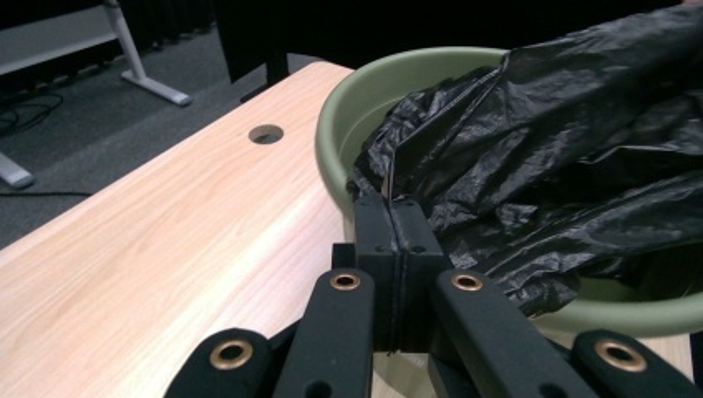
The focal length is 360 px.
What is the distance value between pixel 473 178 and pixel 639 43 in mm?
96

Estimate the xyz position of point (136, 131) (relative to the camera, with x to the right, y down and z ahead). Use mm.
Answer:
(-960, -302, 1598)

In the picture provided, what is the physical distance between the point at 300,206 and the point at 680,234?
1.134 ft

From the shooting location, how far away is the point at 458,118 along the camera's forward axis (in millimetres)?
157

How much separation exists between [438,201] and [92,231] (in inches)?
15.40

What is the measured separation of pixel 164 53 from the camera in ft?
7.116

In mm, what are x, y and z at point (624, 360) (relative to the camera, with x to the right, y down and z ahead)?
(41, 25, 54)

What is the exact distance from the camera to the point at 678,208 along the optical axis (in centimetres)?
11.9

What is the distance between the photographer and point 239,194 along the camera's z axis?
42.7 cm

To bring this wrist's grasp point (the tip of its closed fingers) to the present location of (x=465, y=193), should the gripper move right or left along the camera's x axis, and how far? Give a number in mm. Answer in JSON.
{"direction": "right", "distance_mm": 37}

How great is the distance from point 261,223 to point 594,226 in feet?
1.094

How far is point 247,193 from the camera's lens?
429 mm

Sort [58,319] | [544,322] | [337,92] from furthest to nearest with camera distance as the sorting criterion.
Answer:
[58,319], [337,92], [544,322]

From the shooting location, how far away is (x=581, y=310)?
0.109 meters

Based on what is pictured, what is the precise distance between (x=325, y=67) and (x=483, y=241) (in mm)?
604

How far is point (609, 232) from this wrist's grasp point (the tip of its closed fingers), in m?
0.075

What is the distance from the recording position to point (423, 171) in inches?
5.88

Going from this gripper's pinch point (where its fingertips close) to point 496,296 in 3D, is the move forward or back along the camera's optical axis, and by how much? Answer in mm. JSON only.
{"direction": "back", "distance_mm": 47}

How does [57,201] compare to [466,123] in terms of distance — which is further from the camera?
[57,201]

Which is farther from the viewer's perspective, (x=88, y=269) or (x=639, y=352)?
(x=88, y=269)

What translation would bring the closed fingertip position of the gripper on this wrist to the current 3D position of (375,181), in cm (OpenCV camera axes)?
(0.1, -1.5, 4.3)

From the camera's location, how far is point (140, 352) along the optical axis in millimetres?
294

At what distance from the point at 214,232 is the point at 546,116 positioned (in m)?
0.335

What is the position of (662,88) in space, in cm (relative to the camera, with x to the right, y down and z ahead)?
(13.9, -5.0, 16.0)

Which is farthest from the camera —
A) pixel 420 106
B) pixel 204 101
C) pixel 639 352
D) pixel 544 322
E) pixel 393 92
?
pixel 204 101

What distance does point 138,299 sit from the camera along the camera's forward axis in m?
0.327

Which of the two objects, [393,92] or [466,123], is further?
[393,92]
